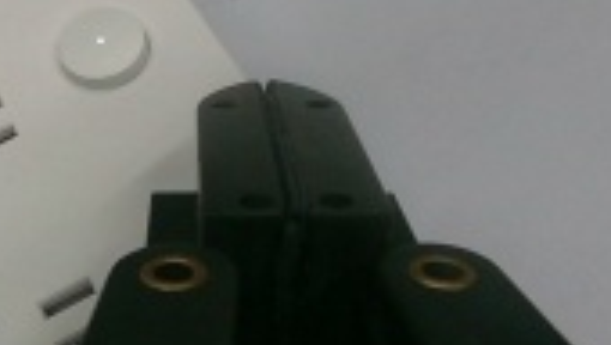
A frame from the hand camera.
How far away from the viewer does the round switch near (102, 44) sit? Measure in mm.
approximately 120 mm
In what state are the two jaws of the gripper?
Closed together
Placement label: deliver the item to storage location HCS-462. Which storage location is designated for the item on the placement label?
The designated storage location is HCS-462.
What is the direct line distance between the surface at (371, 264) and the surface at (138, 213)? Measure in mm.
approximately 40 mm
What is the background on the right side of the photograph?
It is a plain, smooth grey surface.
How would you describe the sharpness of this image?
Soft and slightly blurry
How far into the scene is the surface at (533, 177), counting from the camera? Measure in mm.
approximately 153 mm
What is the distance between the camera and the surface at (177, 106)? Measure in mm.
approximately 118 mm
